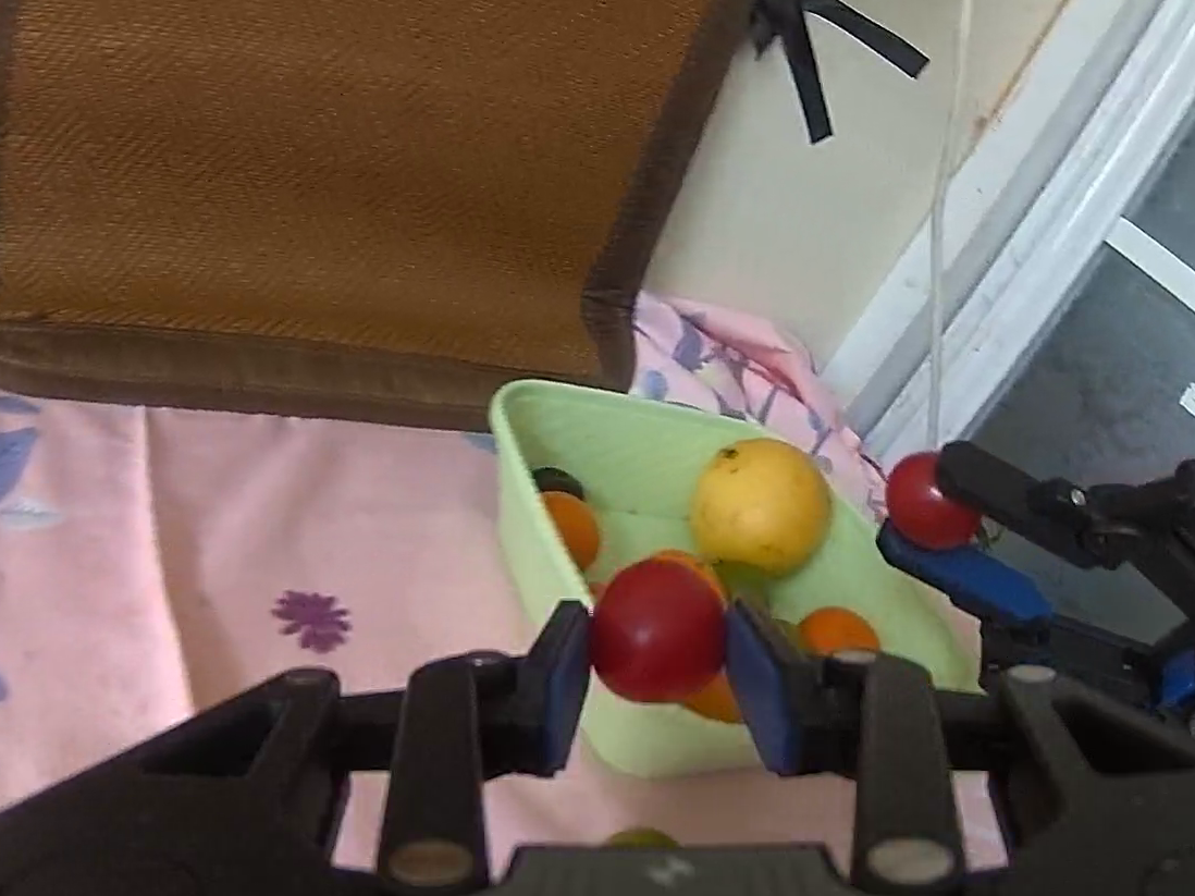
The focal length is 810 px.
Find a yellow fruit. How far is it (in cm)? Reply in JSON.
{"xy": [761, 500], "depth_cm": 34.0}
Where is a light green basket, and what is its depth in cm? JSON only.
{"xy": [640, 455], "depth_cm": 36.3}
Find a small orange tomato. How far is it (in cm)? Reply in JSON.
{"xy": [834, 627], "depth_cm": 32.0}
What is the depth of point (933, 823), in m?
0.064
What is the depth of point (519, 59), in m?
0.352
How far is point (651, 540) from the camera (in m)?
0.365
